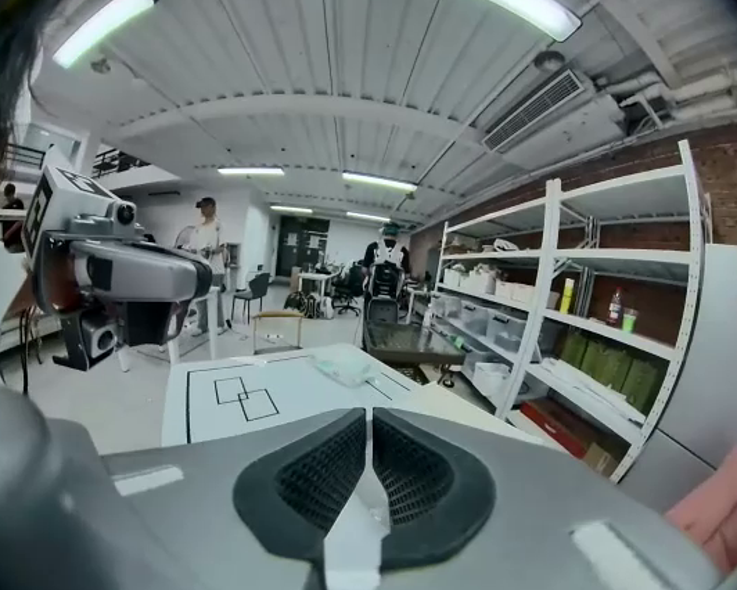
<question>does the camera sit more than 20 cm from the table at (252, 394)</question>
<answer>Yes.</answer>
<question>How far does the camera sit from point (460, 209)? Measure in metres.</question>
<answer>3.921 m.</answer>
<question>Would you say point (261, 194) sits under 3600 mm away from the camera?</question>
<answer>No.</answer>
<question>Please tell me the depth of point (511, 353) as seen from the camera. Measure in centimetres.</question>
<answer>152.5 cm.</answer>
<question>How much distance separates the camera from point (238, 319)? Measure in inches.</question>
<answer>121.2 in.</answer>
